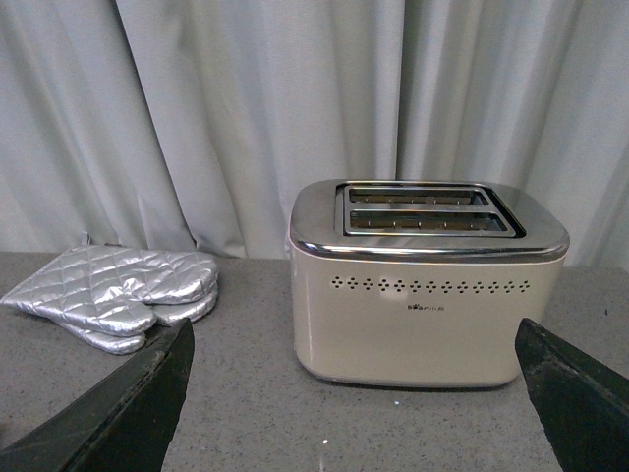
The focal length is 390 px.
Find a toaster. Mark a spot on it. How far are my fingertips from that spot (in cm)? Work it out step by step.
Where the fingertips would meet: at (345, 328), depth ≈ 10.0 cm
Toaster: at (418, 277), depth ≈ 33.0 cm
Forward = object depth - fingertip depth = 33.0 - 10.0 = 23.0 cm
Right of the fingertips ≈ 7.9 cm
Down from the fingertips ≈ 0.9 cm
Distance = sqrt(forward^2 + right^2 + down^2) = sqrt(23.0^2 + 7.9^2 + 0.9^2) = 24.3 cm
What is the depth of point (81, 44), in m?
0.468
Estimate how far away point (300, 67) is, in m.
0.470
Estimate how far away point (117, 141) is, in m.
0.542
